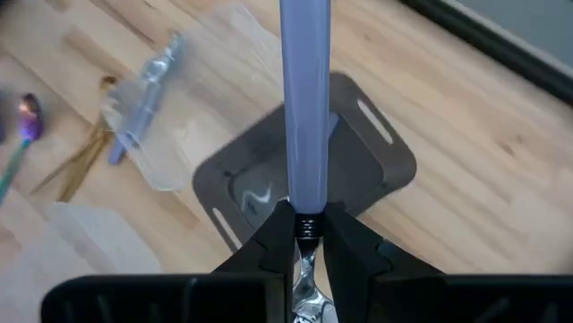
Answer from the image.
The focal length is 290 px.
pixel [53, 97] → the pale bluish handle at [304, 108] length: 48.9 centimetres.
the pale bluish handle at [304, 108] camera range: 9.0 centimetres.
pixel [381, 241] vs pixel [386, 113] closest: Pixel [381, 241].
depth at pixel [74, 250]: 38.6 centimetres.
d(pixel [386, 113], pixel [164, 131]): 29.5 centimetres.
